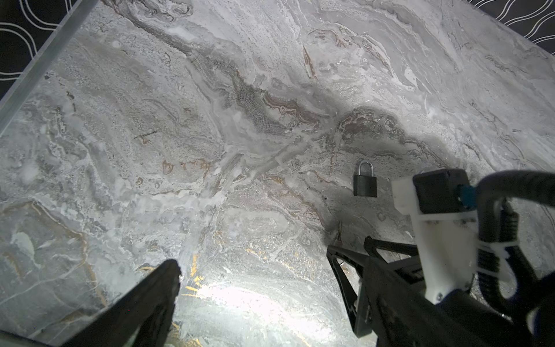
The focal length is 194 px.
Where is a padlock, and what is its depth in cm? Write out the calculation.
Position in the image: (365, 185)
Edges: (365, 161), (365, 196)
Apparent size = 196 − 161 = 35 px
Physical size ≈ 5.2 cm
Depth = focal length × physical size / apparent size = 194 × 5.2 / 35 = 28.8 cm
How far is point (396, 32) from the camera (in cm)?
34.7
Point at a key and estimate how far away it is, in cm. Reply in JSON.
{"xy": [339, 229], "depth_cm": 26.8}
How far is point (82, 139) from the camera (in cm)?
22.8
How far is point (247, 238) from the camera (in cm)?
24.5
